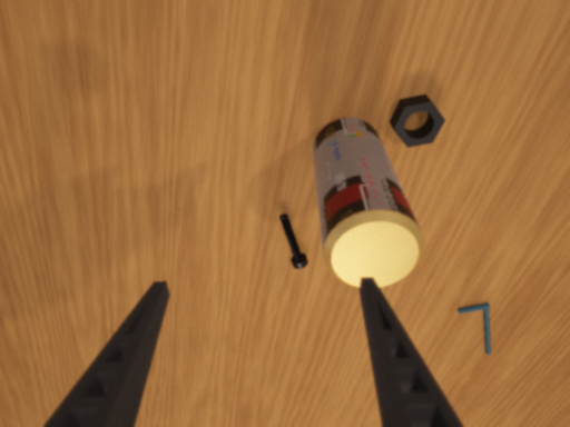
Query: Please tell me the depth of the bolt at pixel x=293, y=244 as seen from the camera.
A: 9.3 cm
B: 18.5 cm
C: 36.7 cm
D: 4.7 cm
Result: C
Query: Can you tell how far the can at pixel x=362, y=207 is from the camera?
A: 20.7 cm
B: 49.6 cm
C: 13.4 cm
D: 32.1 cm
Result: A
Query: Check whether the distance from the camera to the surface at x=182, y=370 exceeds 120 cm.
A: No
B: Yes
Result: A
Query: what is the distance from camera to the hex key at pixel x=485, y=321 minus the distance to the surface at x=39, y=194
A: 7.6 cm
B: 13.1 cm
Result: A
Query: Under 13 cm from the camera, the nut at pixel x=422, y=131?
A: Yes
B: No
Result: B
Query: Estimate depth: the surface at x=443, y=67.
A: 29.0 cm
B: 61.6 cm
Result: A
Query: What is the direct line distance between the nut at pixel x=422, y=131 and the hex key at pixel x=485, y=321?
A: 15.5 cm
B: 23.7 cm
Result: B
